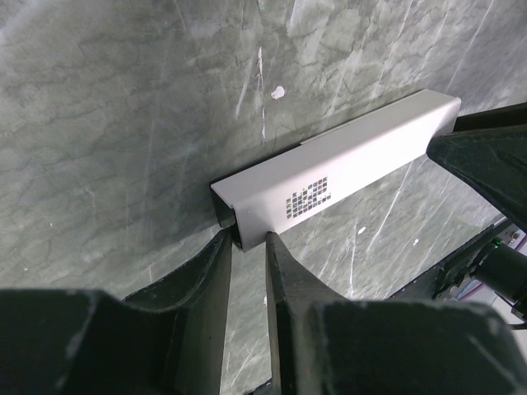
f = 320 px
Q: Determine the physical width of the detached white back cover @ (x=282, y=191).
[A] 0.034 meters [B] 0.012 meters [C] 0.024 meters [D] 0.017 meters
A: A
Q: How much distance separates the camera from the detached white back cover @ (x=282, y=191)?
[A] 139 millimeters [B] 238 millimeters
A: A
